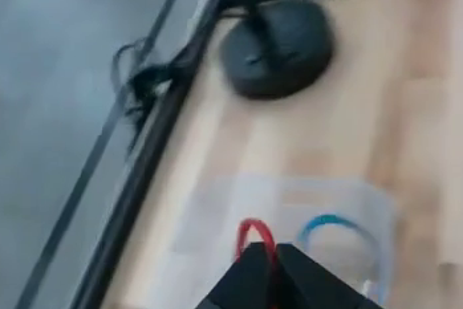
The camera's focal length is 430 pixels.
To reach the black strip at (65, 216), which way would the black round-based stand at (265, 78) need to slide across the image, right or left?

left

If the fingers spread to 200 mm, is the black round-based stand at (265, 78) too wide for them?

nope

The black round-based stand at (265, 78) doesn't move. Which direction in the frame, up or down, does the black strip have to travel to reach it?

up

